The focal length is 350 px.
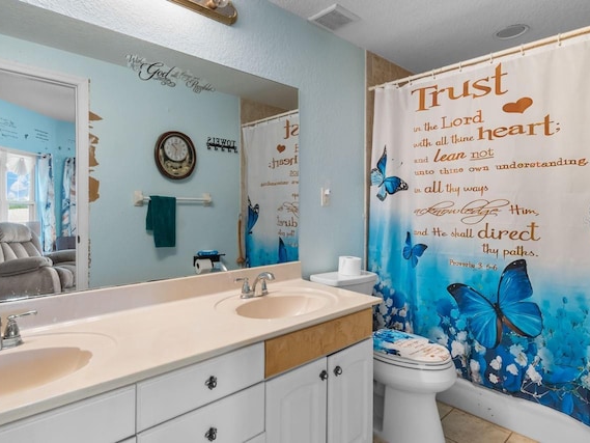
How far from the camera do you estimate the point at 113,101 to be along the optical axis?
136 cm

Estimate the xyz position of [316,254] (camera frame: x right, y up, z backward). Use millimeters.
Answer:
(134, -203, -2123)

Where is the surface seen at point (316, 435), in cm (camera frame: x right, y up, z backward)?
(8, -82, -134)

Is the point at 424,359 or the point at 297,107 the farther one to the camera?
the point at 297,107

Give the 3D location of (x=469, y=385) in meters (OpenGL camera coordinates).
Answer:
(1.04, -0.98, -2.05)

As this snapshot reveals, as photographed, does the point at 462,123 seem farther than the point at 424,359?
Yes

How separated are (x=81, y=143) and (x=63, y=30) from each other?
397 mm

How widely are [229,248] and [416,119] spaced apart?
1.43 metres

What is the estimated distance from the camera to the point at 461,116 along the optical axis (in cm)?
200

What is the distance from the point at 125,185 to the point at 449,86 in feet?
6.07

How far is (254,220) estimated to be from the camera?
183cm

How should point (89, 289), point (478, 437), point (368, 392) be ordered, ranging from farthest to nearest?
1. point (478, 437)
2. point (368, 392)
3. point (89, 289)

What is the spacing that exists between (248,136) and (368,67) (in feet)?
3.86

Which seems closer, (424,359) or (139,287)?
(139,287)

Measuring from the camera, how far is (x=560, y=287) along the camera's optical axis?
169 centimetres

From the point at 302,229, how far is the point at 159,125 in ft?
3.13

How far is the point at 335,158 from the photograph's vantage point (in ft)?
7.30

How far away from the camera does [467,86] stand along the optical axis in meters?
1.98

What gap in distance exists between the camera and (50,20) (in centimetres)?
122

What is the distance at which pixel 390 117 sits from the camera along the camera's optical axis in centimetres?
231

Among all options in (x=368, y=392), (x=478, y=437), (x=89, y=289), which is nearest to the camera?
(x=89, y=289)

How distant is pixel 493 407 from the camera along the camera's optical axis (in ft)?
6.43

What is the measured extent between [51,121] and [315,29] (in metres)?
1.53
